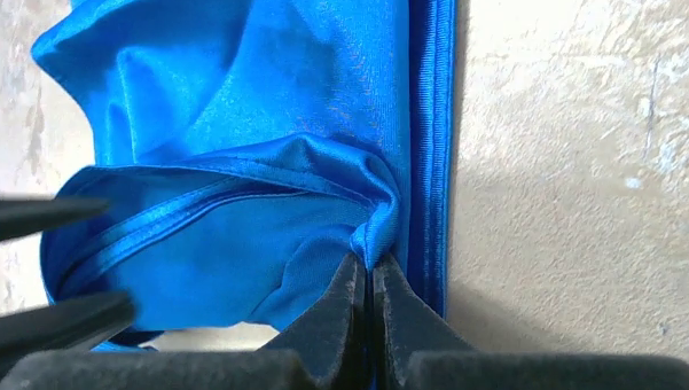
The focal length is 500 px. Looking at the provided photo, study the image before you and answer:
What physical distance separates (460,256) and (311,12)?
0.086m

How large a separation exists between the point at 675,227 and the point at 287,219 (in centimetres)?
10.6

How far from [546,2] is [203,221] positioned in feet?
0.385

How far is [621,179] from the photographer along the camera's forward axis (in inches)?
4.16

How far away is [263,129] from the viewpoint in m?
0.173

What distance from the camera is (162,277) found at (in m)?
0.169

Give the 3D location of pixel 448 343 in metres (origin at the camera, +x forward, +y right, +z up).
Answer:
(0.080, 0.017, -0.024)

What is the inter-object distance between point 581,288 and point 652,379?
89mm

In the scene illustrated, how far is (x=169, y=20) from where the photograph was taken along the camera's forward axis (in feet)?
0.607

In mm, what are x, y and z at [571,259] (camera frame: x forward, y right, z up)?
(114, 54, -15)

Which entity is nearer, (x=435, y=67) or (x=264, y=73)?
(x=435, y=67)

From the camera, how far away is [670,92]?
9.8cm

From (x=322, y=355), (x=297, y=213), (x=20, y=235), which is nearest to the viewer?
(x=322, y=355)

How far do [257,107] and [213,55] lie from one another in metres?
0.029

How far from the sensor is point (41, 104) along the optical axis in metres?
0.385

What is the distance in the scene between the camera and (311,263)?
0.158 metres

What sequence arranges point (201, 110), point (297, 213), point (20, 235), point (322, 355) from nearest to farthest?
1. point (322, 355)
2. point (20, 235)
3. point (297, 213)
4. point (201, 110)

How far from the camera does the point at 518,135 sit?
12.2cm

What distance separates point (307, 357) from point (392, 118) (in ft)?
0.276

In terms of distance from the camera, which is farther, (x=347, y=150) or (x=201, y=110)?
(x=201, y=110)

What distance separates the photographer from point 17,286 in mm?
469

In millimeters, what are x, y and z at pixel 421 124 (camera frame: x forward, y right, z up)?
(140, 22, 20)
